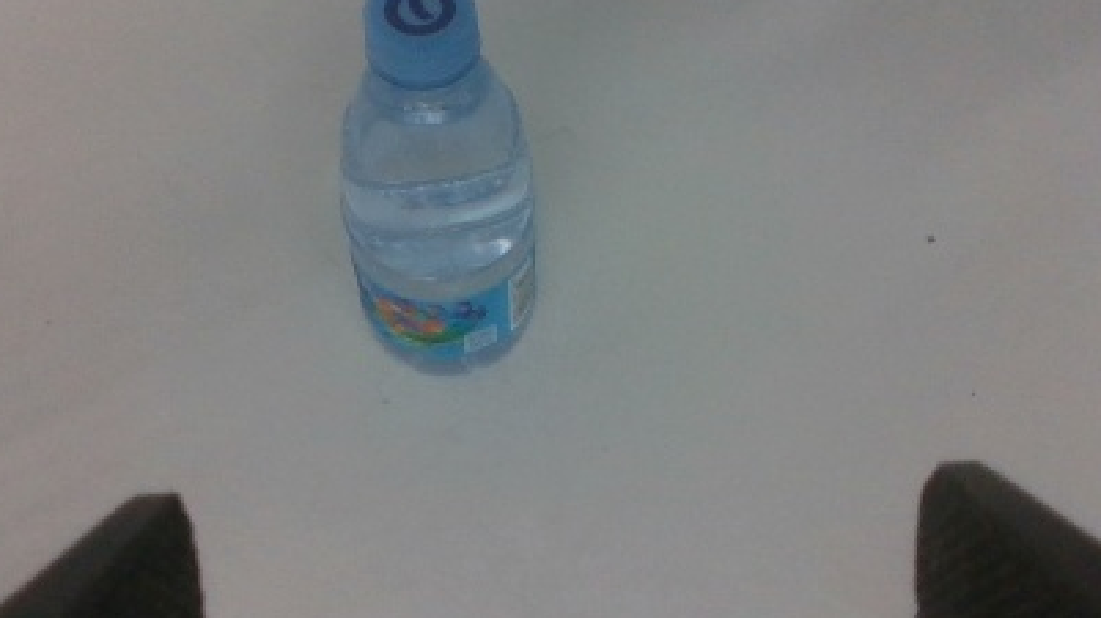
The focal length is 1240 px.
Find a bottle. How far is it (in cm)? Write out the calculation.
Location: (437, 166)
Opposite edges: (344, 173), (531, 173)
Size in the image = 531 - 344 = 187 px
Real size ≈ 5.9 cm
Distance = focal length · real size / size in the image = 1240 · 5.9 / 187 = 39.1 cm
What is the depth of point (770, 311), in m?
0.477
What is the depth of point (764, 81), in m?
0.546
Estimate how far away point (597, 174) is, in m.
0.517
